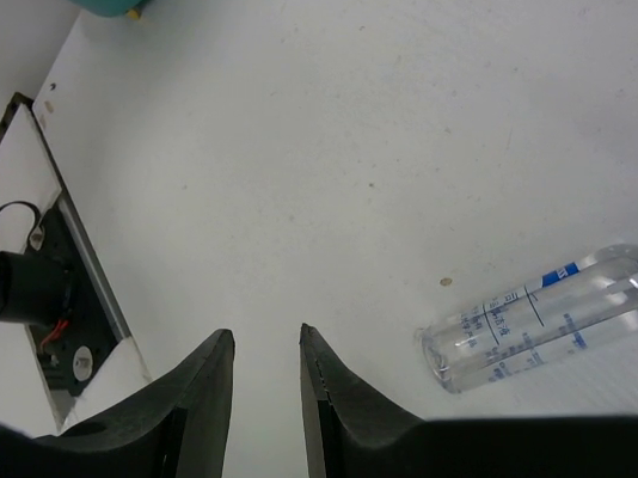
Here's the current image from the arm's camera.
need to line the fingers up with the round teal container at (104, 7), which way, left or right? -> Left.
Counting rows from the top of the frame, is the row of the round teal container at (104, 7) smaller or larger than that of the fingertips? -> Smaller.
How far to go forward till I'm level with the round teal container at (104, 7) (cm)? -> 37.1 centimetres.
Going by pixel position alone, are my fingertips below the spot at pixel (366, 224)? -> Yes.
